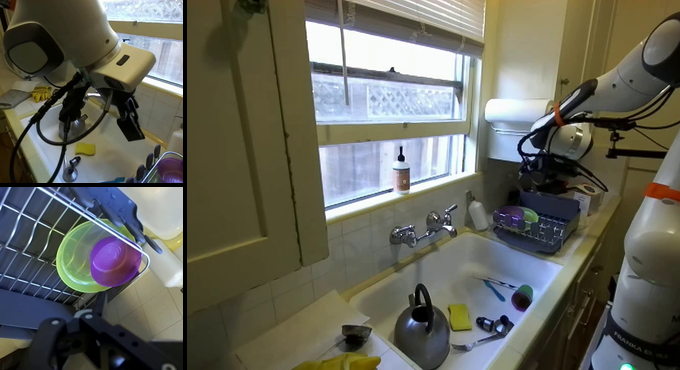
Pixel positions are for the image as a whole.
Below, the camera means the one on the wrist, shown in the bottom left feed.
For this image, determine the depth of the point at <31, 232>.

39.5 cm

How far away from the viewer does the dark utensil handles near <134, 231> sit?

32.5 cm

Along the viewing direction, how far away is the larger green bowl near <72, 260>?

42.6 cm

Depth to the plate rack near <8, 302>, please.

47.2 cm

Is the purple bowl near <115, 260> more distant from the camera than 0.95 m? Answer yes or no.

No

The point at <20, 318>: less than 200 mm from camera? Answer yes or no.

No

